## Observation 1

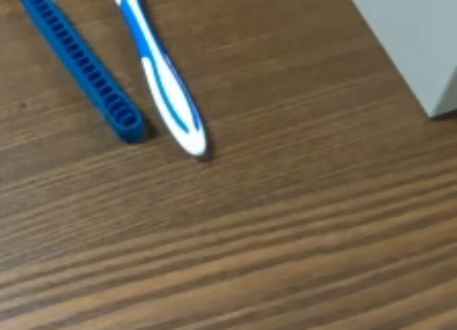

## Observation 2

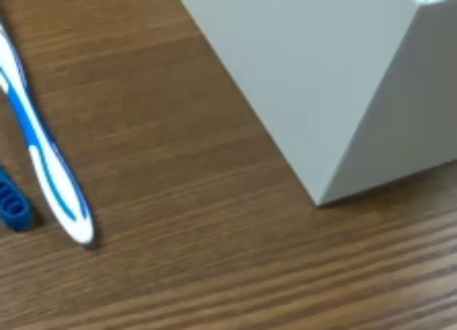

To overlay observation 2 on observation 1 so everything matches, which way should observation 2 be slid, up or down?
up
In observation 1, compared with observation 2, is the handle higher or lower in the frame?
higher
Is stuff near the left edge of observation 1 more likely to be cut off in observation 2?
yes
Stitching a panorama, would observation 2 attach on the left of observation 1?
no
